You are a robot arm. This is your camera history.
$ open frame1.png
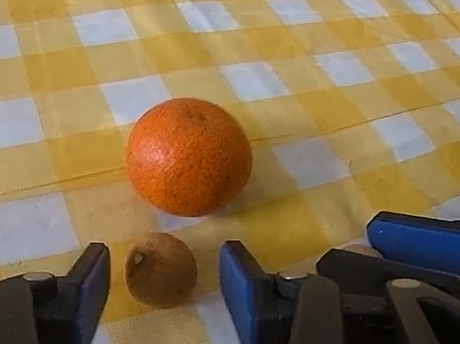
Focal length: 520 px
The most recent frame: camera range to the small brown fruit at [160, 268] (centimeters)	17
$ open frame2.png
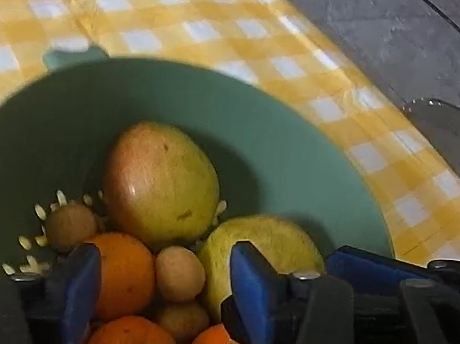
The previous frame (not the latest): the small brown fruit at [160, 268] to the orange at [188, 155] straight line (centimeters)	4
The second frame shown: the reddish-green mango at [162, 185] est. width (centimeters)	6
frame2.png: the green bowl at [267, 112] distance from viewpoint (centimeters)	29
